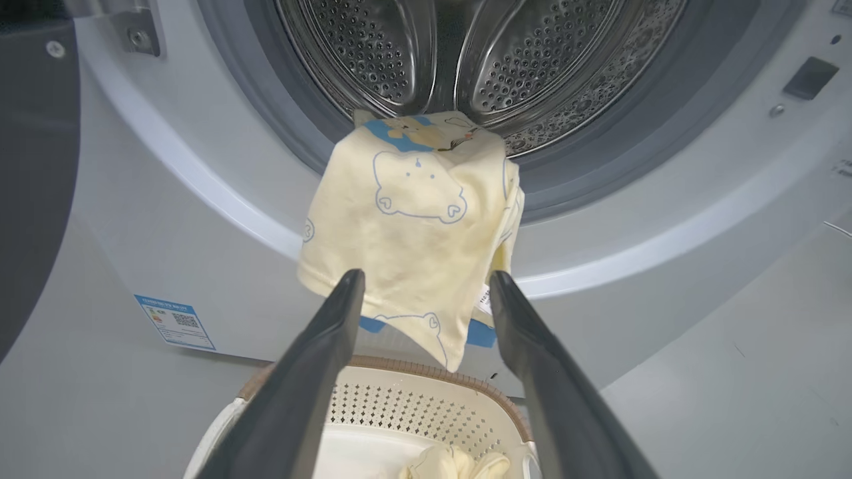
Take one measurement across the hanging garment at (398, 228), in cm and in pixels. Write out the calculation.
Physical size ≈ 14.2 cm
Endpoints: (309, 208), (511, 254)
Size in the image = √((511 − 309)² + (254 − 208)²) = 207 px
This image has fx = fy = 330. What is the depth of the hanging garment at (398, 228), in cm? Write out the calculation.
Distance from the camera = focal length × physical size ÷ size in the image = 330 × 14.2 ÷ 207 = 22.6 cm
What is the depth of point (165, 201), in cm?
24.1
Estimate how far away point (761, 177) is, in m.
0.219
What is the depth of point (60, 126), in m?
0.159
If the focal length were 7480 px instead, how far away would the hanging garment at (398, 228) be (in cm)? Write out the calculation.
Distance from the camera = focal length × physical size ÷ size in the image = 7480 × 14.2 ÷ 207 = 513.1 cm
